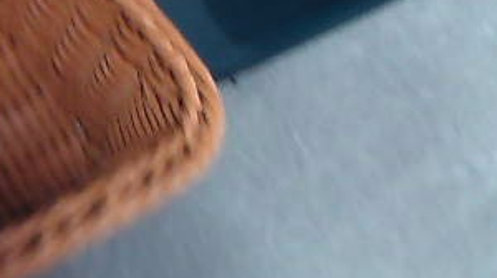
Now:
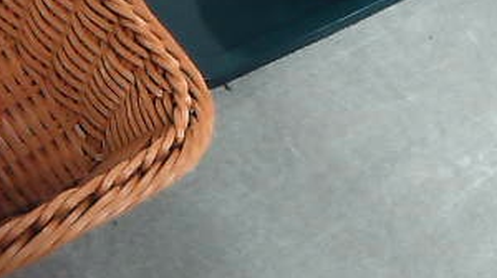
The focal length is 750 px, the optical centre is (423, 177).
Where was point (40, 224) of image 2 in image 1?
[38, 232]
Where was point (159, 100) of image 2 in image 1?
[165, 99]
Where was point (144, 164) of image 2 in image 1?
[149, 167]
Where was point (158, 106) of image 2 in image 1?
[163, 106]
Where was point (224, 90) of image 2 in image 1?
[230, 83]
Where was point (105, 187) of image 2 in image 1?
[107, 192]
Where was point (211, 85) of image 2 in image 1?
[218, 80]
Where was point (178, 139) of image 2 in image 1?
[184, 141]
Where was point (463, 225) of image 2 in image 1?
[477, 228]
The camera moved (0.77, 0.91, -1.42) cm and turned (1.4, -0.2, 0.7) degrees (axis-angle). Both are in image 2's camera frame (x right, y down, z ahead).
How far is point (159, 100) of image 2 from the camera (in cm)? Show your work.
In image 1: (165, 99)
Lens distortion: small
Corrected for the turn = (165, 99) rotated by (-1.4, 0.2, -0.7) degrees = (168, 121)
Disparity in y = 121 - 100 = 21 px
Pixels from centre = 121 - 177 = -56 px
Depth = (focal length × move down - pixels from centre × move ahead) / disparity = (750 × 0.91 - (-56) × (-1.42)) / 21 = (682.5 - 79.52) / 21 = 602.98 / 21 = 28.7 cm
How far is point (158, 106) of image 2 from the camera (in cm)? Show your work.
In image 1: (163, 106)
Lens distortion: small
Corrected for the turn = (163, 106) rotated by (-1.4, 0.2, -0.7) degrees = (166, 128)
Disparity in y = 128 - 106 = 22 px
Pixels from centre = 128 - 177 = -49 px
Depth = (focal length × move down - pixels from centre × move ahead) / disparity = (750 × 0.91 - (-49) × (-1.42)) / 22 = (682.5 - 69.58) / 22 = 612.92 / 22 = 27.9 cm
